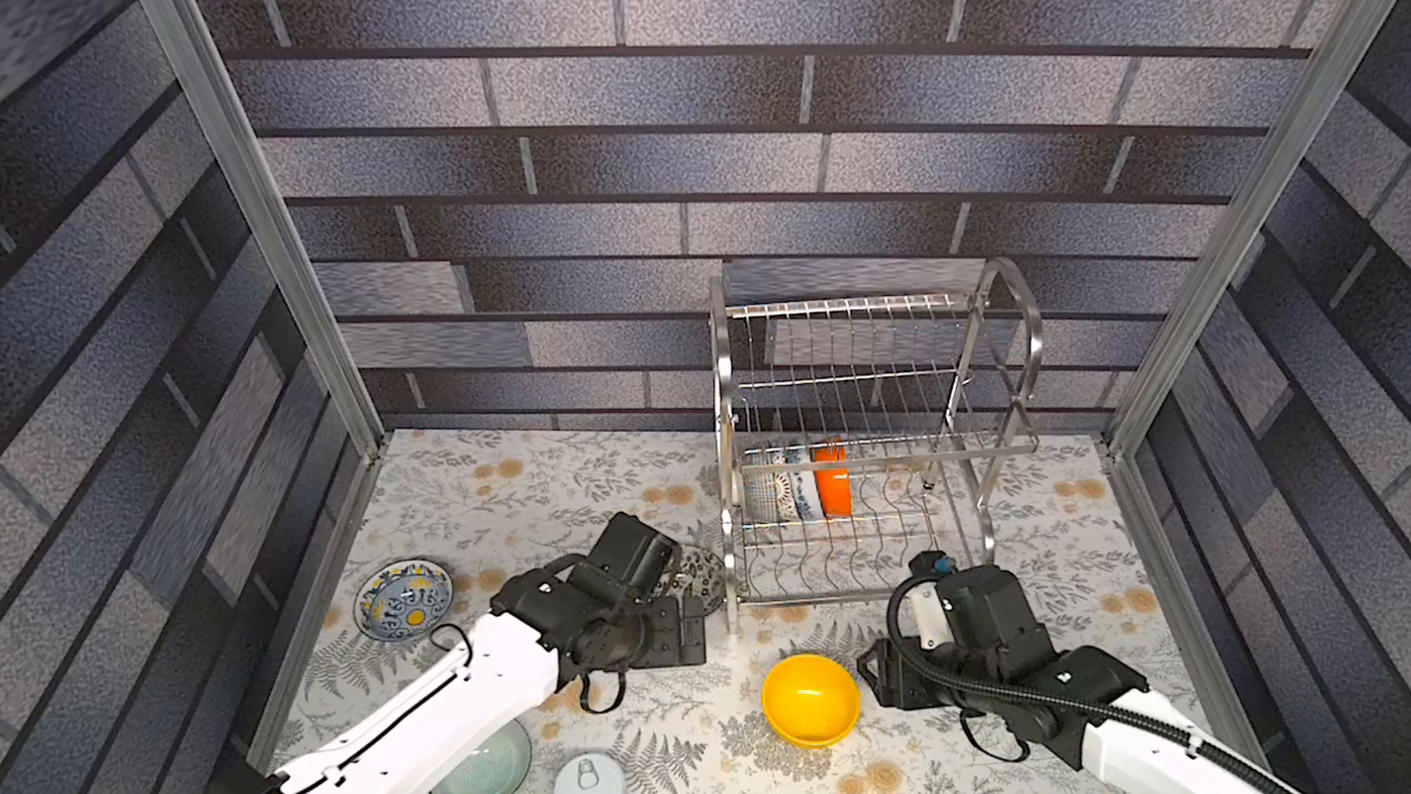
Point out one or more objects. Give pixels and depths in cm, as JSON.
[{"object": "dark glass patterned bowl", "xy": [763, 487], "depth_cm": 100.6}, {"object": "blue yellow patterned plate", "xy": [404, 602], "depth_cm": 102.8}]
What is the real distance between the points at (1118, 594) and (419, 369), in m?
1.049
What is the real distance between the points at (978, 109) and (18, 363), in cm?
96.8
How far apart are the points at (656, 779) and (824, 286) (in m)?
0.677
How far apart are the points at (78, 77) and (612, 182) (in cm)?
51.4
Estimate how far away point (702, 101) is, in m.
0.892
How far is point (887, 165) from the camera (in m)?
0.952
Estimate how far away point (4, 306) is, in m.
0.613
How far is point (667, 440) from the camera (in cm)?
123.2
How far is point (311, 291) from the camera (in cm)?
104.5
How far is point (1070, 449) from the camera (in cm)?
122.4
